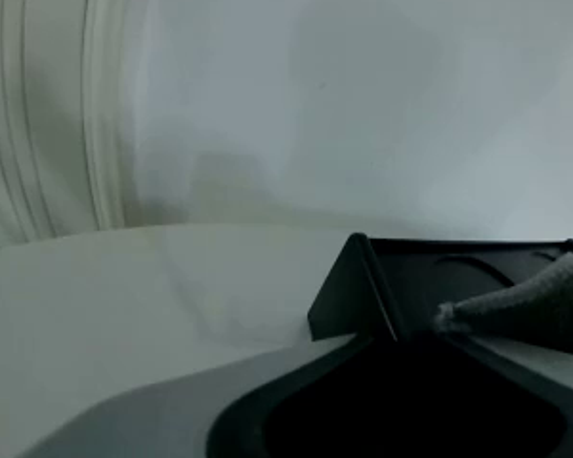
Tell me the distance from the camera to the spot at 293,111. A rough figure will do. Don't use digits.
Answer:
Two hundred seventy-six millimetres.
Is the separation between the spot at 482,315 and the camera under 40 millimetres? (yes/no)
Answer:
No.
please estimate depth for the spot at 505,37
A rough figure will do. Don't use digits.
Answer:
One hundred sixty-two millimetres.
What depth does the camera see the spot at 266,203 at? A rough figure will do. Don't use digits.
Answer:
Three hundred fifty-eight millimetres.
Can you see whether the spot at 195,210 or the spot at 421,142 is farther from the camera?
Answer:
The spot at 195,210.
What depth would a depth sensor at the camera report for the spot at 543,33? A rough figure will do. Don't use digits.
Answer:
One hundred forty-four millimetres.
